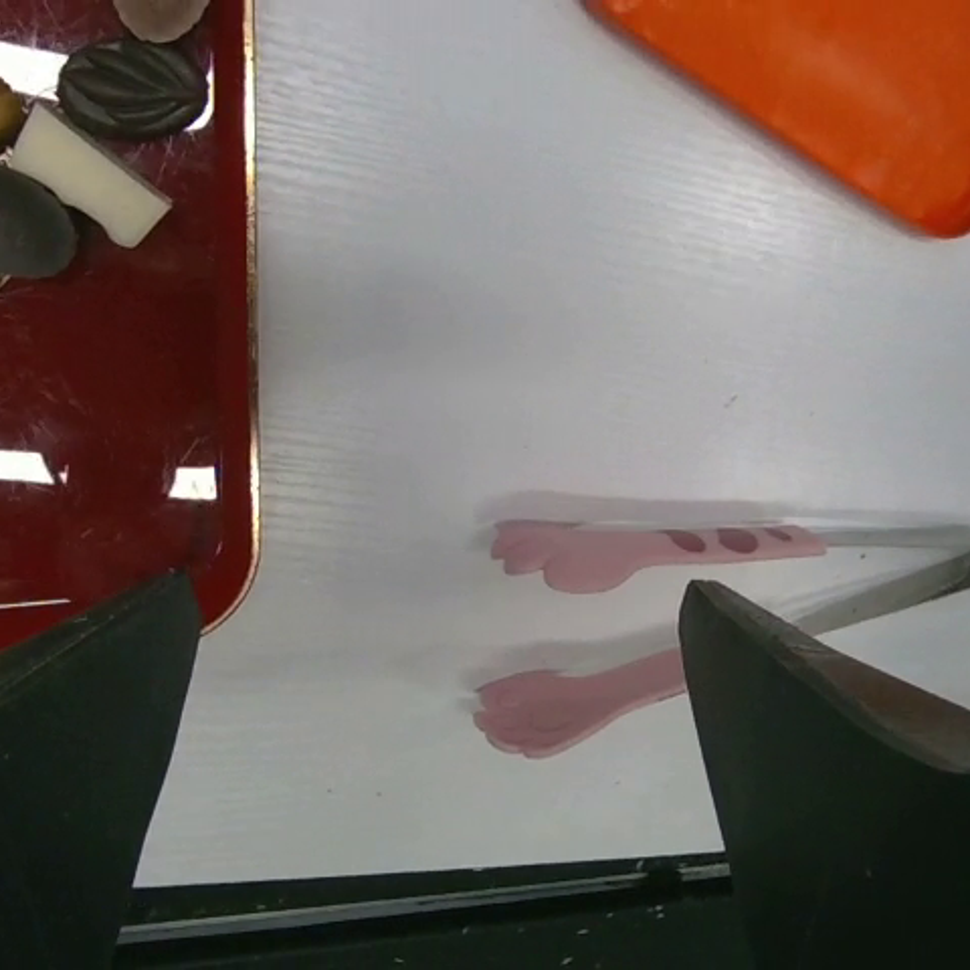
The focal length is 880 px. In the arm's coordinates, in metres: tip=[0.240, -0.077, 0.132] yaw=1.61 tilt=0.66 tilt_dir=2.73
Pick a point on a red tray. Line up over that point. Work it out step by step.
Red tray: pixel (19, 415)
Going straight down, the gripper lands at: (323, 427)
Error right in the image ≈ -0.083 m
Error up in the image ≈ 0.011 m
Image right, in the arm's axes = (cos(yaw), sin(yaw)) = (cos(1.61), sin(1.61)) = (-0.039, 0.999)
Image up, in the arm's axes = (-sin(yaw), cos(yaw)) = (-0.999, -0.039)
Move = error right × image right + error up × image up = -0.083 × (-0.039, 0.999) + 0.011 × (-0.999, -0.039) = (-0.008, -0.083) m
Target = tip + move = (0.240, -0.077) + (-0.008, -0.083) = (0.232, -0.160) m
Length of the move = √((-0.008)² + (-0.083)²) = 0.083 m
Lined up to begin with (within 0.02 m)? 0.083 ≥ 0.02, so no
